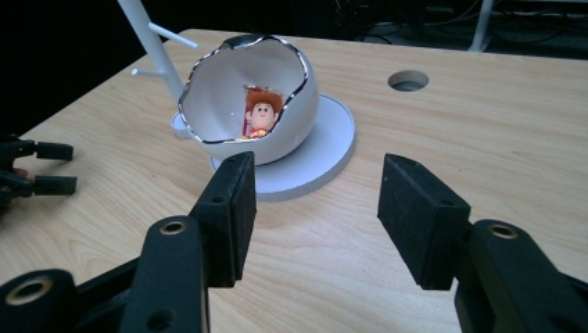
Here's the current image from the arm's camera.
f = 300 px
Q: how wide is the bowl, more than 10 centimeters? Yes or no?
A: Yes
Q: From the camera, how far is the bowl? Report lengths in cm.
A: 33.9
